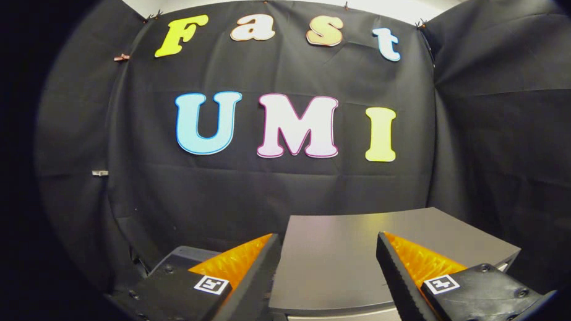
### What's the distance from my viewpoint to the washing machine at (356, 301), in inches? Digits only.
6

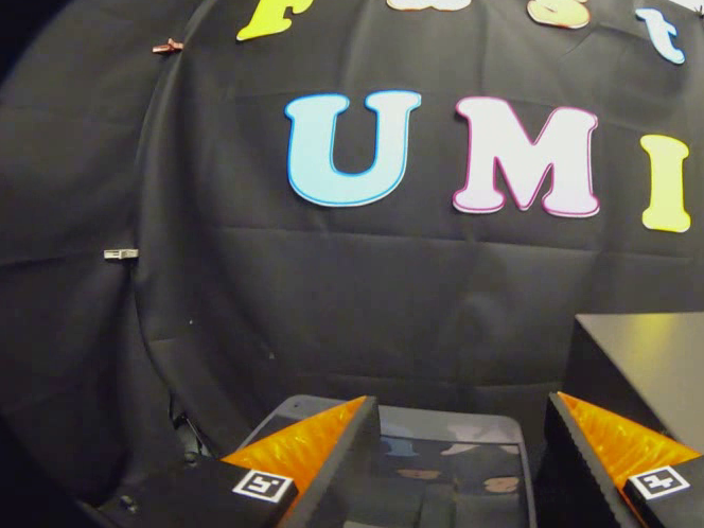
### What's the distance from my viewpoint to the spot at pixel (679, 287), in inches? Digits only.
24

